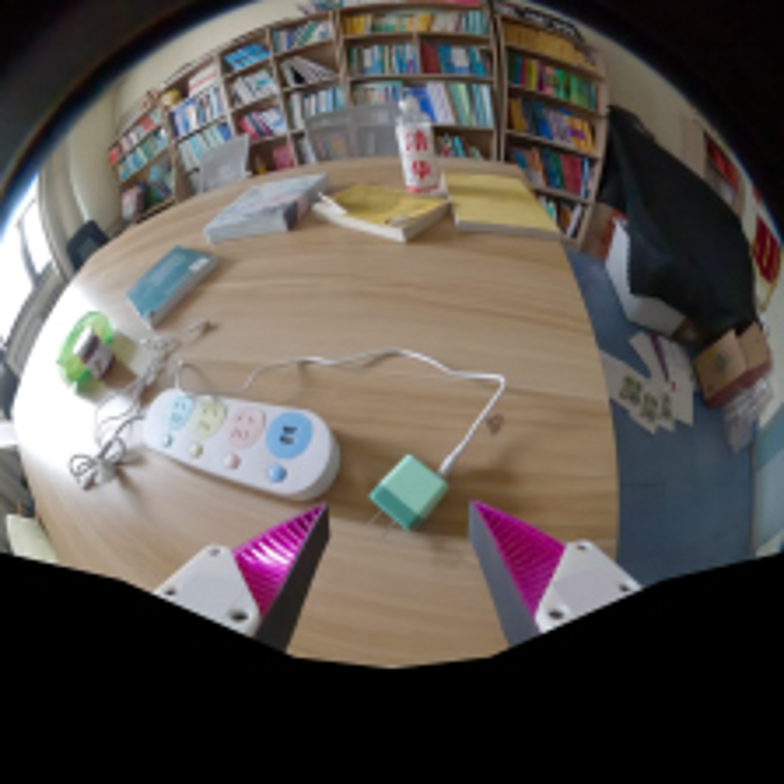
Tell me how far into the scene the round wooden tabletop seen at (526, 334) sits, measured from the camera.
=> 30.4 centimetres
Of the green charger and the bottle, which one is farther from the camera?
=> The bottle
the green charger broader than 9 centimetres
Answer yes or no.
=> No
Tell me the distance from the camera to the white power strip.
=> 23.3 centimetres
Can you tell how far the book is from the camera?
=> 40.5 centimetres
